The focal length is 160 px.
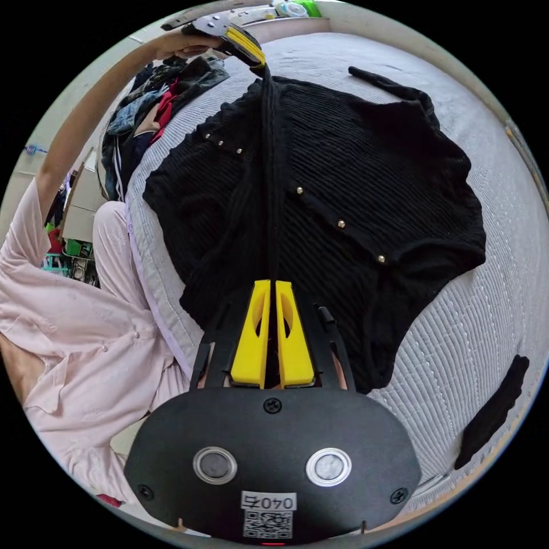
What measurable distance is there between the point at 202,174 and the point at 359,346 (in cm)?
29.1

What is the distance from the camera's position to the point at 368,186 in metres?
0.133

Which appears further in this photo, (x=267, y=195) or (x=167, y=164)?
(x=167, y=164)

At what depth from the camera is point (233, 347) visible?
68mm

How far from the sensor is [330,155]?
145mm

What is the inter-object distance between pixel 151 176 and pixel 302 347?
1.345ft

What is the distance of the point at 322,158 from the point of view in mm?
148

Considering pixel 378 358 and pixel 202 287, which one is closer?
pixel 378 358

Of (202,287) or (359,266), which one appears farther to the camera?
(202,287)

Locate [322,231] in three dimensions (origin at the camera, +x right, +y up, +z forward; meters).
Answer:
(0.044, 0.045, 0.144)

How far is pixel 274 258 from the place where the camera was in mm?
154

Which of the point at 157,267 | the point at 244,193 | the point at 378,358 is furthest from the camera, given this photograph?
the point at 157,267

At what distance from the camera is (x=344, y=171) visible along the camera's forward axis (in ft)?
0.460

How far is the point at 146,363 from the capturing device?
301 mm

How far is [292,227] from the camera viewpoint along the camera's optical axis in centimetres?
15.2

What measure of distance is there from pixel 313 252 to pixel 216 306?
120 millimetres

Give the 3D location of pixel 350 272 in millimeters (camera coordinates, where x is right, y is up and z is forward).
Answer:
(67, 6, 133)

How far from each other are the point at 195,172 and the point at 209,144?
57mm

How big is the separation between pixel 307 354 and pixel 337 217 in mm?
127

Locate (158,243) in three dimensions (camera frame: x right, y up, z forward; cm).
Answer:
(-20.7, 6.3, 23.2)

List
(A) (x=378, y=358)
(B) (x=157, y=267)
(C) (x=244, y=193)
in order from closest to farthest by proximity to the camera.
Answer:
(A) (x=378, y=358)
(C) (x=244, y=193)
(B) (x=157, y=267)

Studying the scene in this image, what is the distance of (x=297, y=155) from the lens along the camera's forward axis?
15.7 cm

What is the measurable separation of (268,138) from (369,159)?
0.420 feet
